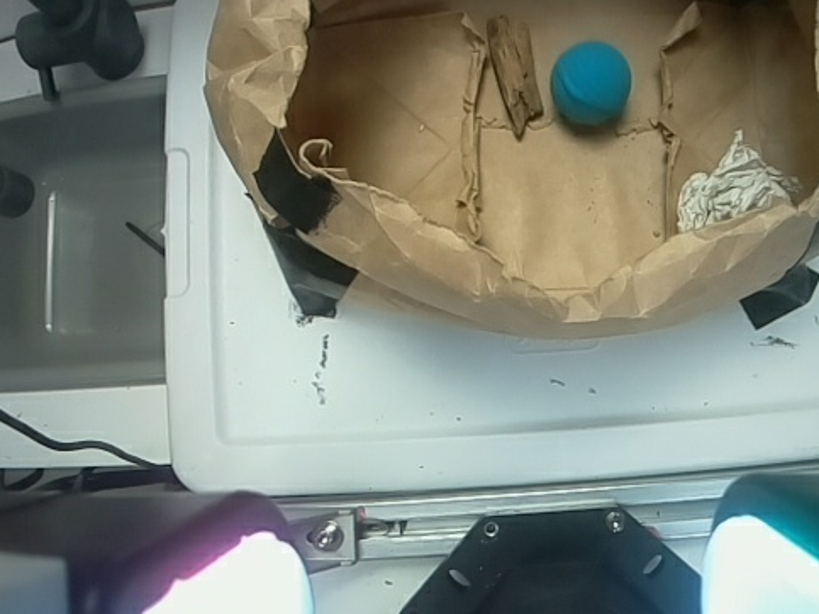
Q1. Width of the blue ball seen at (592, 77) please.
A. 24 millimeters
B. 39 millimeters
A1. B

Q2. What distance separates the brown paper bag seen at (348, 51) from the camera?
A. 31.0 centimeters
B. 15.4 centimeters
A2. A

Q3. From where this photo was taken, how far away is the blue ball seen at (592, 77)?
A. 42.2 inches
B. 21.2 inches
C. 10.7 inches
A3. C

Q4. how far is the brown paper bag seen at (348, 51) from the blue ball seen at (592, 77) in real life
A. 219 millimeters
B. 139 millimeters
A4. B

